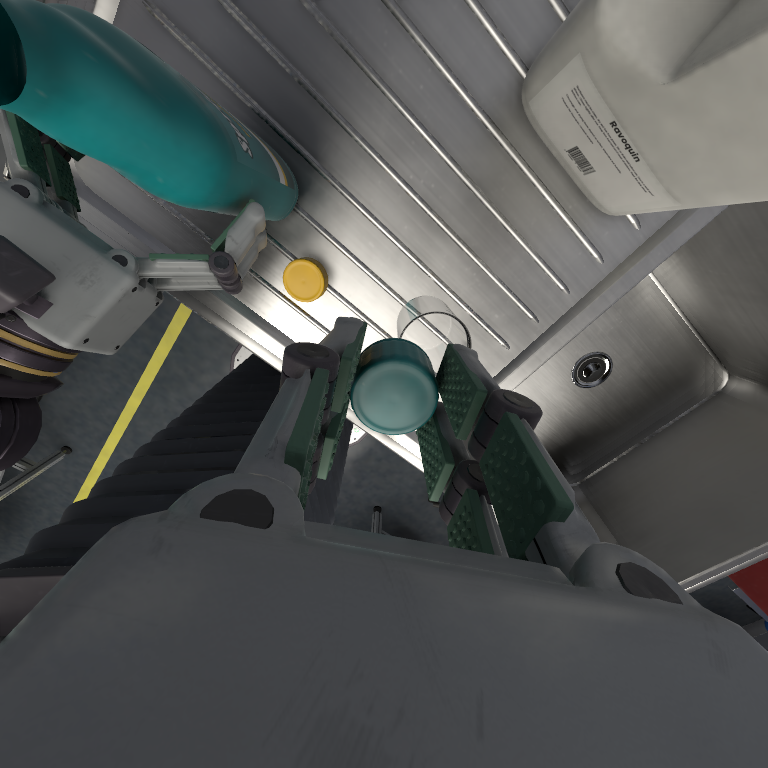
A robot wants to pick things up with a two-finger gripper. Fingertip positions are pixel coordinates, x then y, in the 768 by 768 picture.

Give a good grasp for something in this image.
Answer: [[292, 250], [322, 306]]

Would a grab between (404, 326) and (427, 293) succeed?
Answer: No

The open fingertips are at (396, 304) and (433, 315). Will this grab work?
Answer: No

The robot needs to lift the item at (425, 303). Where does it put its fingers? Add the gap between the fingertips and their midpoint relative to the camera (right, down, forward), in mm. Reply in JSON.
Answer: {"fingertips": [[412, 289], [422, 328]], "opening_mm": 42, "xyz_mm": [35, -77, 312]}

